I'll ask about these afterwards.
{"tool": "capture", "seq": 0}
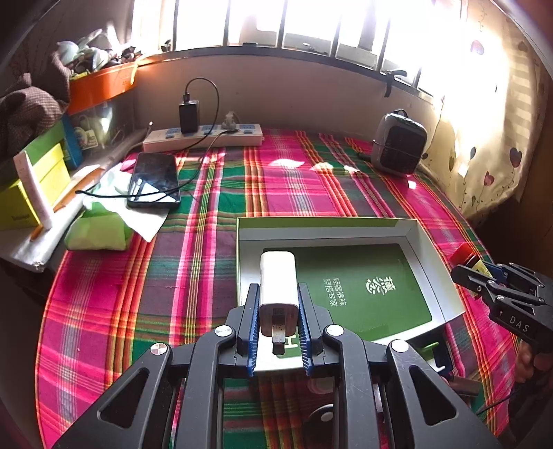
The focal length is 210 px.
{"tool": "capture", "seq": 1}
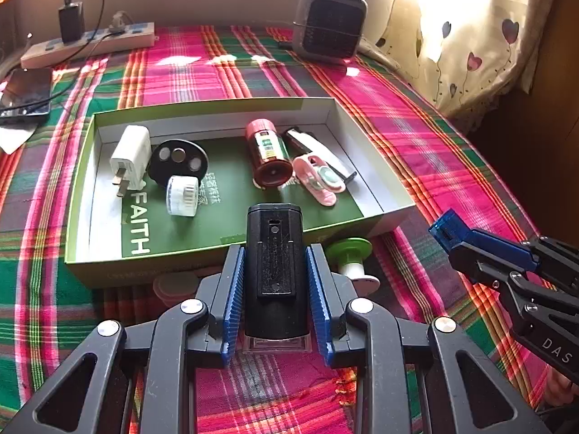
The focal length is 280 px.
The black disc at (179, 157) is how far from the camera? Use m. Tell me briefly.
Around 0.200 m.
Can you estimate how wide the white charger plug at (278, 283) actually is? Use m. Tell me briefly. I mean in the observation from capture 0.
It's about 0.018 m across.
